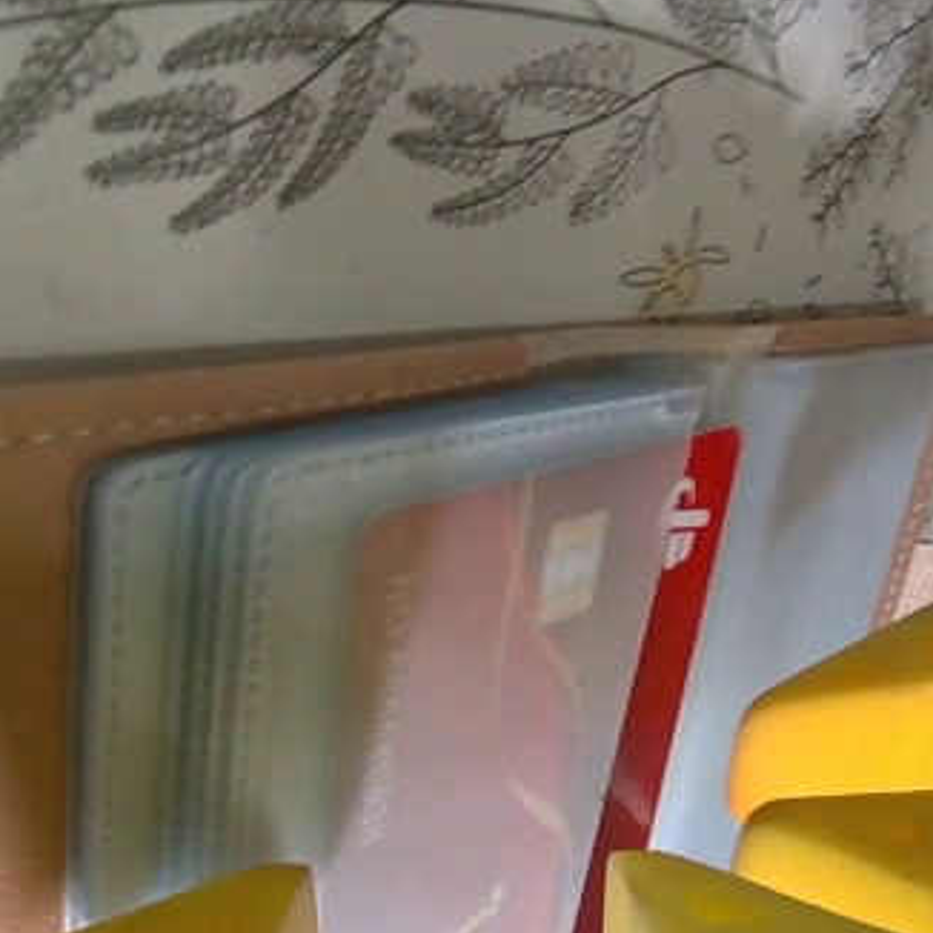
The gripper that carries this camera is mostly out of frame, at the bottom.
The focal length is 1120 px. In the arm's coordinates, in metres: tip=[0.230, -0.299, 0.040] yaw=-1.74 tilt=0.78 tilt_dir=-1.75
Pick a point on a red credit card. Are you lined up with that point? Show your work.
Red credit card: at (702, 496)
Going straight down, the gripper lands at: (361, 836)
Error right in the picture ≈ 0.053 m
Error up in the picture ≈ 0.016 m
Picture right, in the arm's axes = (cos(yaw), sin(yaw)) = (cos(-1.74), sin(-1.74)) = (-0.168, -0.986)
Picture up, in the arm's axes = (-sin(yaw), cos(yaw)) = (0.986, -0.168)
Move = error right × picture right + error up × picture up = 0.053 × (-0.168, -0.986) + 0.016 × (0.986, -0.168) = (0.007, -0.055) m
New position = tip + move = (0.230, -0.299) + (0.007, -0.055) = (0.237, -0.354) m
Distance to move = √(0.007² + (-0.055)²) = 0.055 m
Lined up (within 0.02 m)? 0.055 ≥ 0.02, so no
